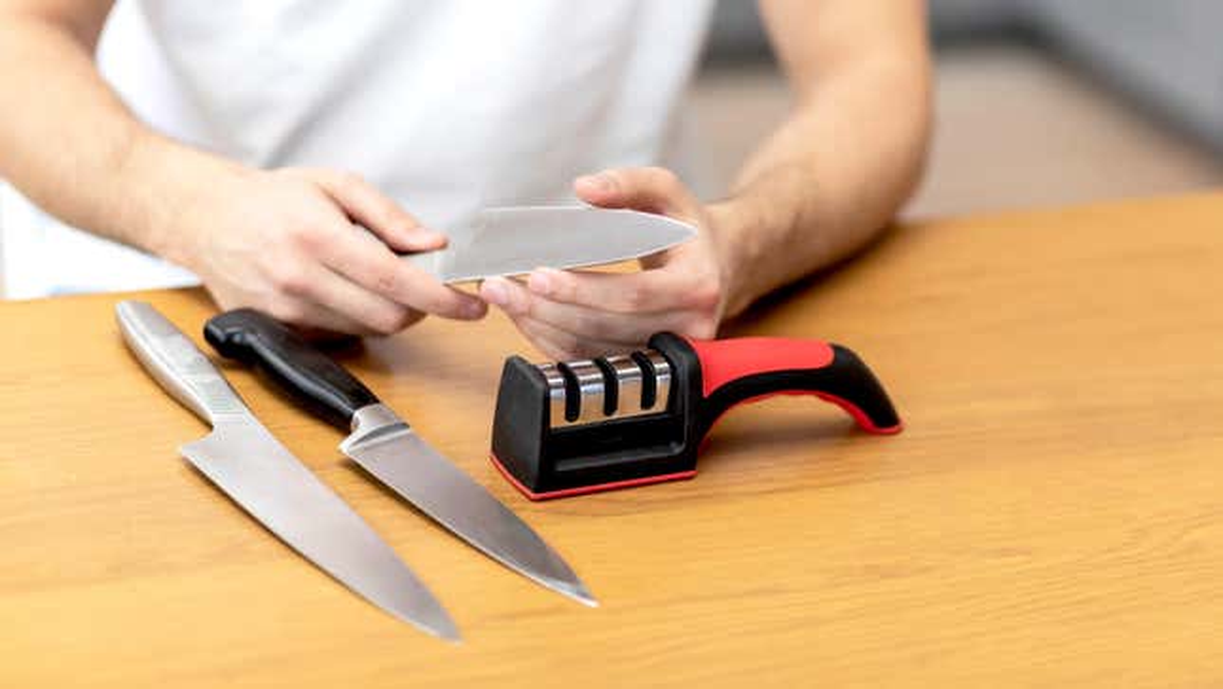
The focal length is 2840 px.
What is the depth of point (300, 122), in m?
1.891
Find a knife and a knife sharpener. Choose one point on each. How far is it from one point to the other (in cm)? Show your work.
Knife: at (391, 446), depth ≈ 134.2 cm
Knife sharpener: at (658, 409), depth ≈ 135.3 cm
Difference across the image ≈ 12.8 cm
Depth difference = 135.3 − 134.2 = 1.1 cm
Total distance = √(difference across the image² + depth difference²) = √(12.8² + 1.1²) = 12.8 cm
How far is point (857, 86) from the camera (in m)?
1.836
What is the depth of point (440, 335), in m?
1.516
